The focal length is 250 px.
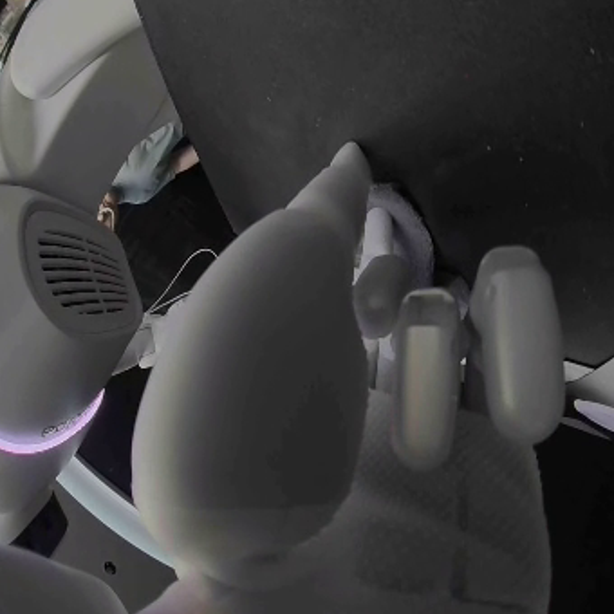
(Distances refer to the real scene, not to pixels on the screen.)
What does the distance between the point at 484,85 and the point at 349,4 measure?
45 mm

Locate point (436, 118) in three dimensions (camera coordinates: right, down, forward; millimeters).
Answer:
(43, -51, 64)

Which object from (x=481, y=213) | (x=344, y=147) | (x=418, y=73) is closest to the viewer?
(x=418, y=73)

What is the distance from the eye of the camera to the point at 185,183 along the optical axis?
4.237 feet

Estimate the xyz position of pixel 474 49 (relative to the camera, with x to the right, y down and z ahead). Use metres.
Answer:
(0.043, -0.053, 0.039)

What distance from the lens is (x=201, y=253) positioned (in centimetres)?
140.9

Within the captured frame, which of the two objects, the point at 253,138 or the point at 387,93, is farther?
the point at 253,138

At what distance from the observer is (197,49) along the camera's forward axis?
10.3 cm

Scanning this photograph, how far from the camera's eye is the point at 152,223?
127.5 cm

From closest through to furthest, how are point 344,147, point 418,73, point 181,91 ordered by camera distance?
point 418,73, point 344,147, point 181,91

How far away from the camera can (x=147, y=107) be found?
0.748 feet

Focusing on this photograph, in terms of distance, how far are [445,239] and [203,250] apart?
1497mm

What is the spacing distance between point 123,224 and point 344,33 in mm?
1645

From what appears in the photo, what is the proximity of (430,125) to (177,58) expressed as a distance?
6.57 inches

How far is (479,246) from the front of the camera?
3.79 inches

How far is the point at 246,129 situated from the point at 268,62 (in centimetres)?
6.7

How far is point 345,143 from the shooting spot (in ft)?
0.346

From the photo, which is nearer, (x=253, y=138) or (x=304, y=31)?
(x=304, y=31)

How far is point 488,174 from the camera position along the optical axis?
66 millimetres

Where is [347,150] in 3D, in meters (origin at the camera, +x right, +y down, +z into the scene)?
(0.018, -0.058, 0.103)

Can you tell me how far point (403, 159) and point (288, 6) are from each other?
2.68 inches

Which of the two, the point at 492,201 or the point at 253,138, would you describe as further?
the point at 253,138

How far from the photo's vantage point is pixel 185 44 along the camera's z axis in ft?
0.338
